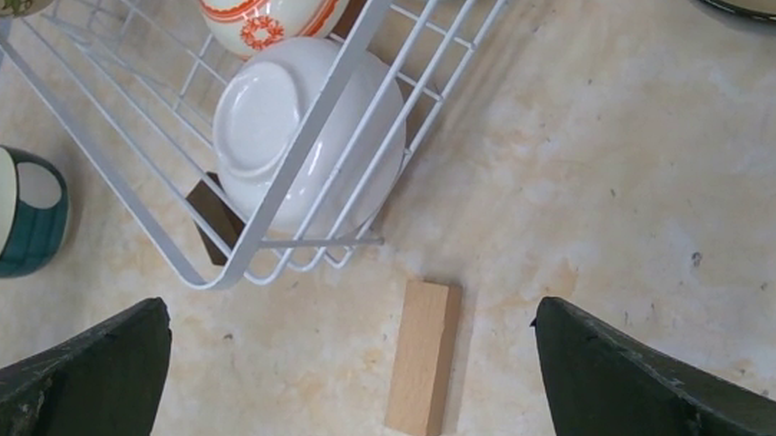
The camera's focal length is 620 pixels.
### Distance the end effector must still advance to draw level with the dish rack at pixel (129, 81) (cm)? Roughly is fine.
35 centimetres

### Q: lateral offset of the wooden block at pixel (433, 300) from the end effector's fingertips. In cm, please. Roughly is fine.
4 centimetres to the right

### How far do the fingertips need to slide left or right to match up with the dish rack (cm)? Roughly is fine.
20 centimetres to the left

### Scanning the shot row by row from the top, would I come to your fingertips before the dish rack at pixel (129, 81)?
no

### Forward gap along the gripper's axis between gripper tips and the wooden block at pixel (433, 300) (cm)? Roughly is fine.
9 centimetres

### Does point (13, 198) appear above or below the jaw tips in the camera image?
above

